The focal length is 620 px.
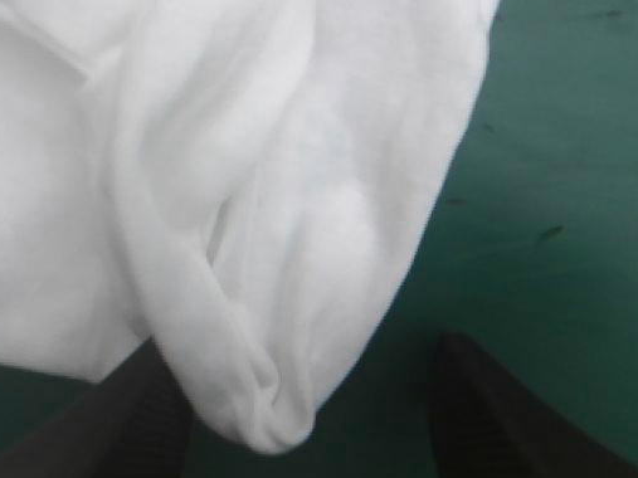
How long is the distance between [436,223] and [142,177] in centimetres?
5.5

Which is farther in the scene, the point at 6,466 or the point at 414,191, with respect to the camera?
the point at 414,191

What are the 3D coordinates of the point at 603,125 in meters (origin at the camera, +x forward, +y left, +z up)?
(0.112, -0.051, 0.020)

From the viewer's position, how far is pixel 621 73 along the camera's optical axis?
11.0cm

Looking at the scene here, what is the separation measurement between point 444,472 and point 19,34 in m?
0.108

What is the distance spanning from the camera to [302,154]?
0.112 meters

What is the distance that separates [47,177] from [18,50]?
0.023 metres

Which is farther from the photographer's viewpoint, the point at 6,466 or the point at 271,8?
the point at 271,8

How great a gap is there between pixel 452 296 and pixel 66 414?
0.237ft

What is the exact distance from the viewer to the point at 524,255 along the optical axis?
0.394 ft

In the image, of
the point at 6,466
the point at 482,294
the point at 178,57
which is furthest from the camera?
the point at 482,294

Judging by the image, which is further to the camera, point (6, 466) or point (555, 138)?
point (555, 138)

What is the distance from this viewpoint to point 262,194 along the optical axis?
4.44 inches

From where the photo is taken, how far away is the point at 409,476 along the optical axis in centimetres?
13.5

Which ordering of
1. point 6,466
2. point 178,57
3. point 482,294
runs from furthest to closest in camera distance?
point 482,294
point 178,57
point 6,466

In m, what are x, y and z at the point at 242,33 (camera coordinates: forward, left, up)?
(0.104, 0.013, 0.035)

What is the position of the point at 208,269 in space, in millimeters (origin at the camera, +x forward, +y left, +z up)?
(111, 20, -6)

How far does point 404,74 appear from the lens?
10.8cm

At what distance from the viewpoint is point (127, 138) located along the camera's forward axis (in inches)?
4.05

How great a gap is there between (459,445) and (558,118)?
5.9 centimetres

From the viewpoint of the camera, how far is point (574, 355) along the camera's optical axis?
0.125 m

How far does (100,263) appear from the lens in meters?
0.120
